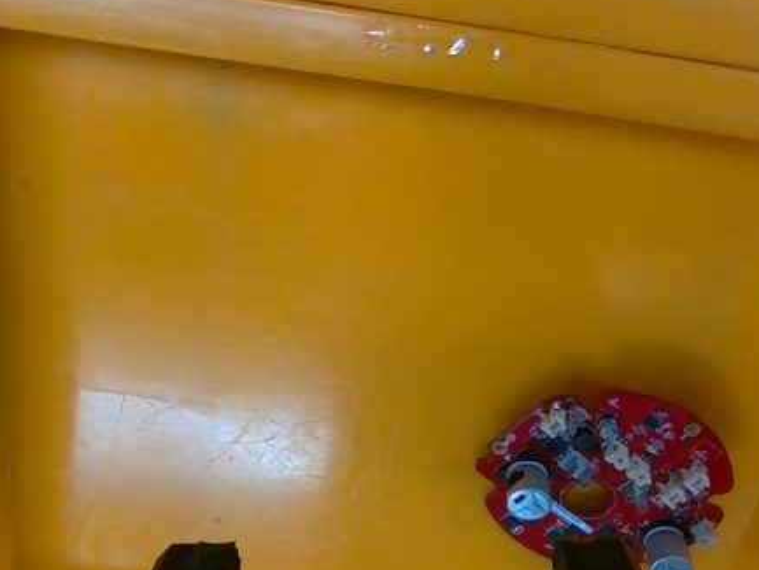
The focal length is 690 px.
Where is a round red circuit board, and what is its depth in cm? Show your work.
Pixel: (640, 462)
Edges: (484, 477), (731, 477)
Span in the image = 731 - 484 = 247 px
Actual span ≈ 9.1 cm
Distance = focal length · actual span / span in the image = 690 · 9.1 / 247 = 25.4 cm
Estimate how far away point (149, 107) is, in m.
0.224
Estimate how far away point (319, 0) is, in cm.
15.1
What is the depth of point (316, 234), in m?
0.238
